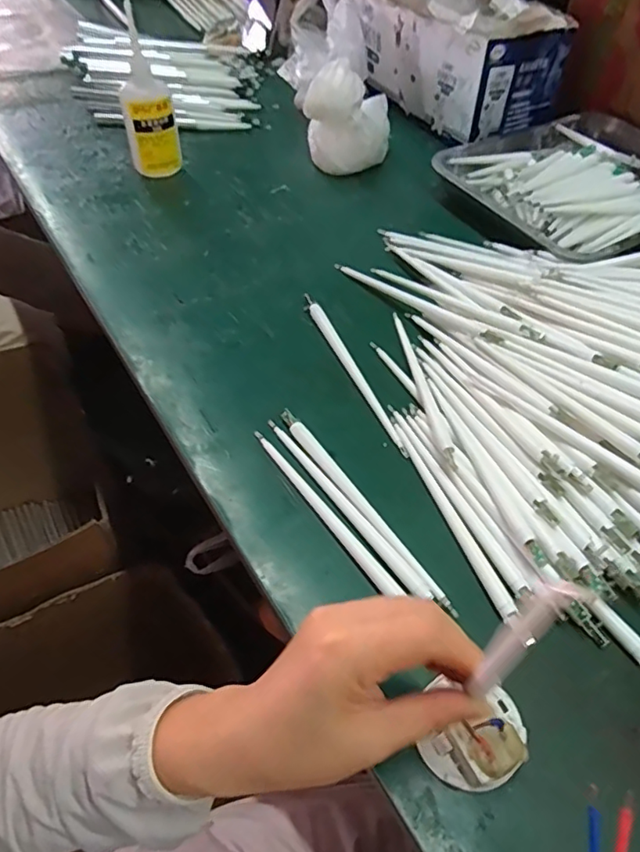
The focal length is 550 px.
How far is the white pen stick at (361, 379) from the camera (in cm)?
48.6
